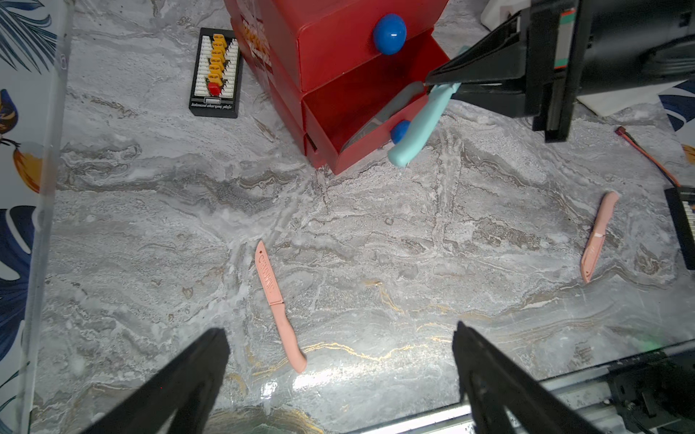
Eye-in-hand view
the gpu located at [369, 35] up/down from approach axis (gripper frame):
Not in the image
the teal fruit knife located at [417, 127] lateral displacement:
2.3 in right
